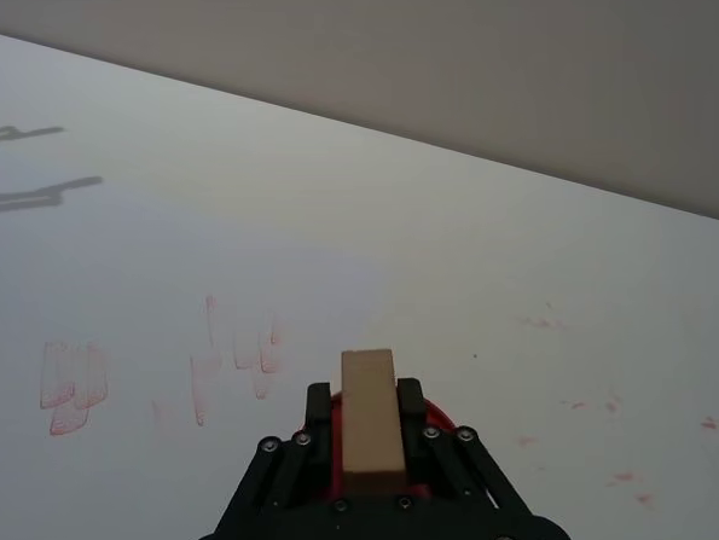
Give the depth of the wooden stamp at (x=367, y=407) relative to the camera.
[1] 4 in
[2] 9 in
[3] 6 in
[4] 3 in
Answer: 3
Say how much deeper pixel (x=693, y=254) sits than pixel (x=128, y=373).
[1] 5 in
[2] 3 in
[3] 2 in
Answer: 1
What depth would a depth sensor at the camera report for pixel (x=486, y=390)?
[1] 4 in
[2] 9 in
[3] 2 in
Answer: 2
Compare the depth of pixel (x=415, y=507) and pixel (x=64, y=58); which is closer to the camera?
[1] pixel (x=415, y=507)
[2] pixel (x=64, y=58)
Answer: 1
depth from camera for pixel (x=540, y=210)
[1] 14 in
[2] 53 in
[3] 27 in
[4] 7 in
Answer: 1
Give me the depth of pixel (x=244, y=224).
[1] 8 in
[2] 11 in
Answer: 2
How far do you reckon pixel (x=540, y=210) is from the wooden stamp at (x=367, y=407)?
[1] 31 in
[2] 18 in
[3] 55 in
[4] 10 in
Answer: 4
